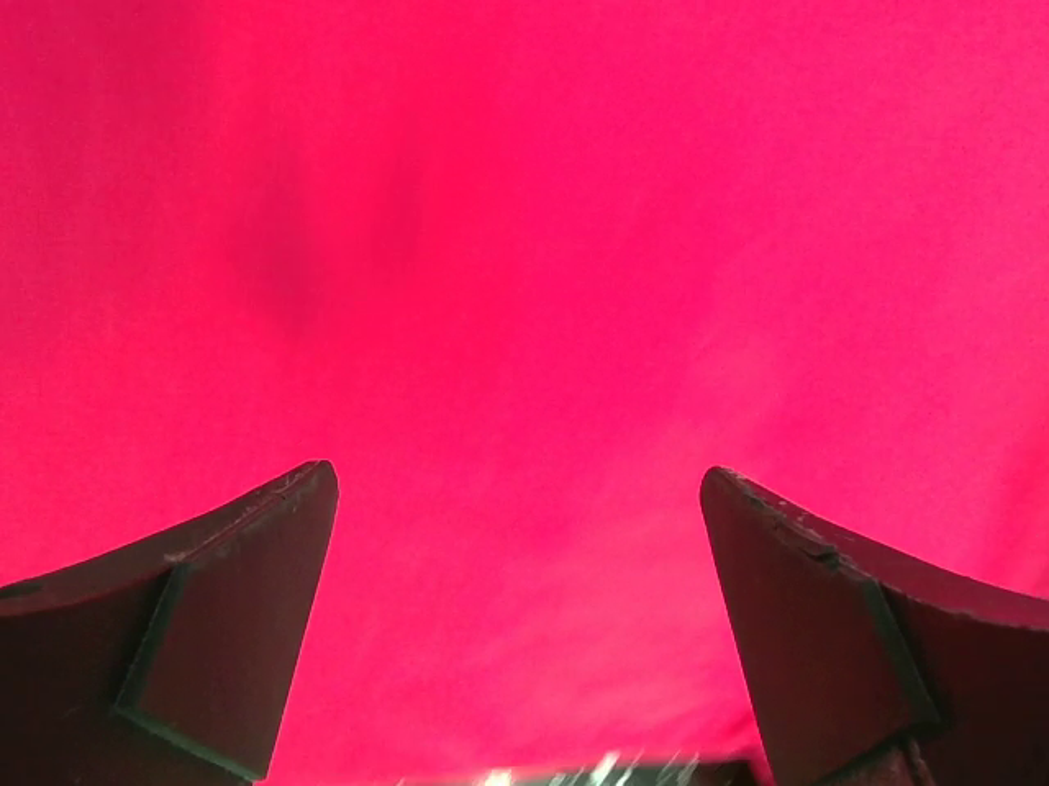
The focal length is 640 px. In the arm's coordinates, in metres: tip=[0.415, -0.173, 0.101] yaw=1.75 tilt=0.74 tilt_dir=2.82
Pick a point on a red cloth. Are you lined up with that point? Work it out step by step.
Red cloth: at (541, 261)
Spot straight below the gripper: (422, 400)
Error right in the image ≈ 0.044 m
Error up in the image ≈ 0.049 m
Image right, in the arm's axes = (cos(yaw), sin(yaw)) = (cos(1.75), sin(1.75)) = (-0.178, 0.984)
Image up, in the arm's axes = (-sin(yaw), cos(yaw)) = (-0.984, -0.178)
Move = error right × image right + error up × image up = 0.044 × (-0.178, 0.984) + 0.049 × (-0.984, -0.178) = (-0.056, 0.035) m
Target = tip + move = (0.415, -0.173) + (-0.056, 0.035) = (0.359, -0.138) m
Distance to move = √((-0.056)² + 0.035²) = 0.066 m
Lined up (within 0.02 m)? 0.066 ≥ 0.02, so no
